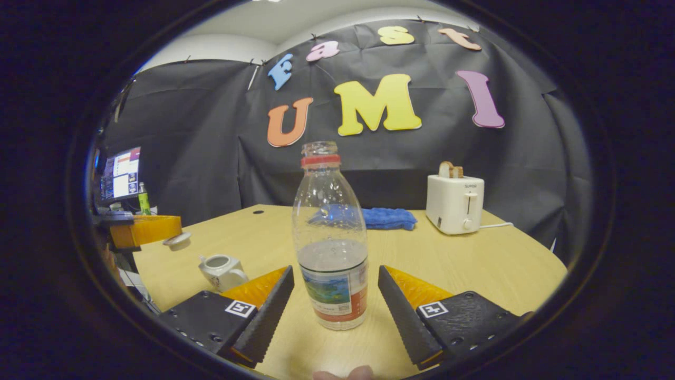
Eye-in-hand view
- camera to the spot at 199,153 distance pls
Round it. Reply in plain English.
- Its depth is about 82 cm.
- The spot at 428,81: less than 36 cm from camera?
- no
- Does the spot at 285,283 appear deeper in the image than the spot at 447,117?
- no
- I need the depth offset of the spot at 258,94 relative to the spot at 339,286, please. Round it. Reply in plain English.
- About 85 cm.
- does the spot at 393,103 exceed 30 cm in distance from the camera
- yes
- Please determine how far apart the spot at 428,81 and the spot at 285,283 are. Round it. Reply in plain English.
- About 85 cm, straight-line.
